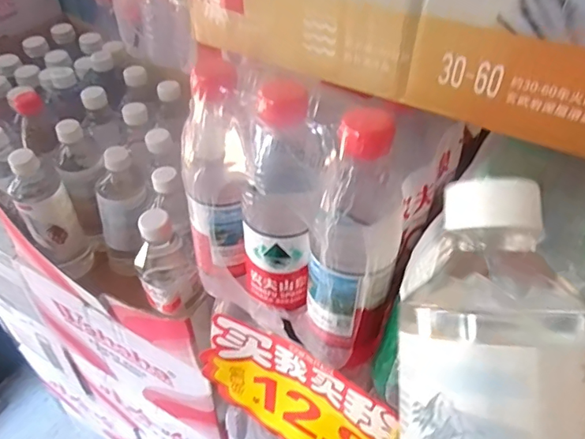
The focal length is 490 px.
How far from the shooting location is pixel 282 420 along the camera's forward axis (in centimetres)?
52.4

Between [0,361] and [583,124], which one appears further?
[0,361]

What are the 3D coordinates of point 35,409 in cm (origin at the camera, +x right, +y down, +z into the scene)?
(-74.2, 54.9, 137.8)

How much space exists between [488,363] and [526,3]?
17.9 centimetres

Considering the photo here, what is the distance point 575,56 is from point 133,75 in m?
0.585

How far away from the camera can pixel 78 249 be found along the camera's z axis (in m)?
0.687

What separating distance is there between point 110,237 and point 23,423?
1.048 m

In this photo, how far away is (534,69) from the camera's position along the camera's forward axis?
25.6 cm

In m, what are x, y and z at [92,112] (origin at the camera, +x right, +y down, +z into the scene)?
(-0.270, -0.144, 0.649)

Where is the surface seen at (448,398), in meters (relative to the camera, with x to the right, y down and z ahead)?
(0.046, 0.053, 0.151)

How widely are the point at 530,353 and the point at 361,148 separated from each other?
0.552ft

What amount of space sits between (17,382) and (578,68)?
62.47 inches

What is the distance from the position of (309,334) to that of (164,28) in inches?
19.36

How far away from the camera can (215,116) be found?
13.64 inches

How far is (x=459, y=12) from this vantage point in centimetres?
25.7

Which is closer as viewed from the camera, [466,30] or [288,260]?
[466,30]

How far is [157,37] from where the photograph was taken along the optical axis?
0.691 meters

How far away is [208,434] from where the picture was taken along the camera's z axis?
755 mm

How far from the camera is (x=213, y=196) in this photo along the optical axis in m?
0.378

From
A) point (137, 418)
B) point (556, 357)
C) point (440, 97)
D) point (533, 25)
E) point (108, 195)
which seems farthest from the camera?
point (137, 418)

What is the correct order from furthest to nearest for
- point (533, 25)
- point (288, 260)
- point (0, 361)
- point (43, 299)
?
point (0, 361) > point (43, 299) > point (288, 260) > point (533, 25)

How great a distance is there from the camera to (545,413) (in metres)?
0.140

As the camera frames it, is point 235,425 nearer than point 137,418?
Yes
